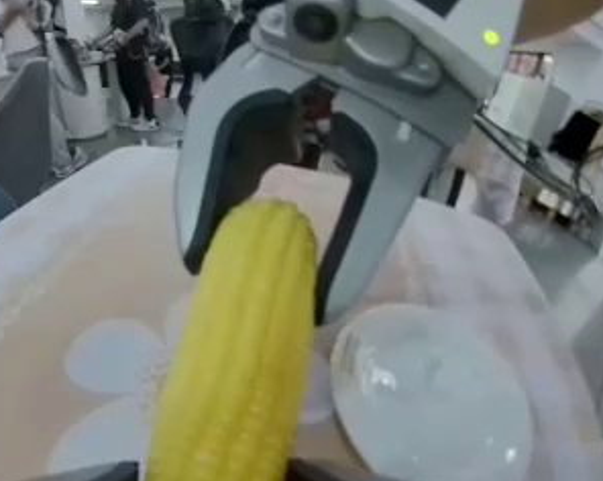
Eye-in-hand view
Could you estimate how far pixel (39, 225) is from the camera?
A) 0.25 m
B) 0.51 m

A

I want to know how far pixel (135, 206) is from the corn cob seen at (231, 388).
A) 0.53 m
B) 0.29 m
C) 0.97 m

B

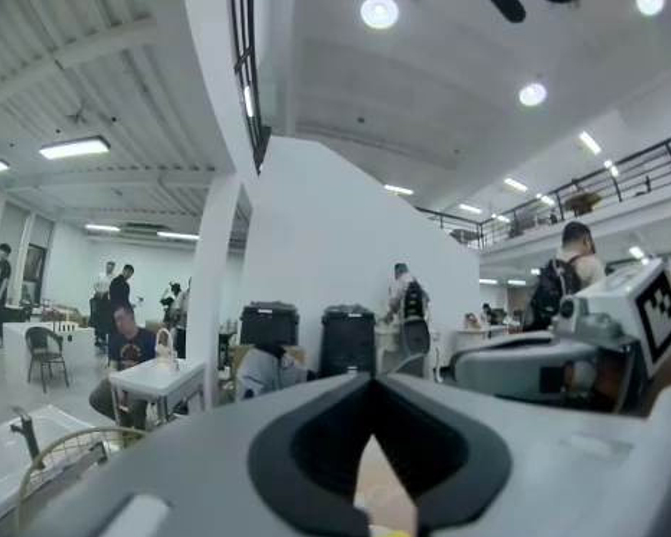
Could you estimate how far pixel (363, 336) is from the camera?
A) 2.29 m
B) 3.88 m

A

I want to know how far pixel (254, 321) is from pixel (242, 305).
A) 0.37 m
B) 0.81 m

B

